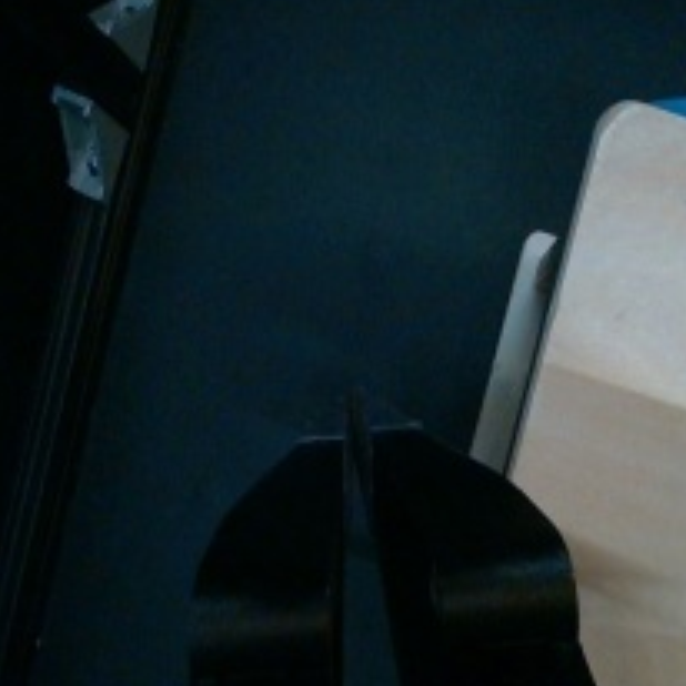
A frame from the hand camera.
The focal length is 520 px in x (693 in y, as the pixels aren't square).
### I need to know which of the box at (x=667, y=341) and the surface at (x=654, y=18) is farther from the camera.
the surface at (x=654, y=18)

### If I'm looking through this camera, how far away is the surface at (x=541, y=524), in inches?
roughly 3.0 inches

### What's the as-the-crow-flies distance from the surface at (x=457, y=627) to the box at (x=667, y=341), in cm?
roughly 7.4 centimetres

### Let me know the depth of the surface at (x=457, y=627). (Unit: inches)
roughly 2.8 inches

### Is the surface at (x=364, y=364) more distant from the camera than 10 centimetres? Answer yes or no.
yes

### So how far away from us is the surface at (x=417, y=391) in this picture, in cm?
roughly 21.0 centimetres

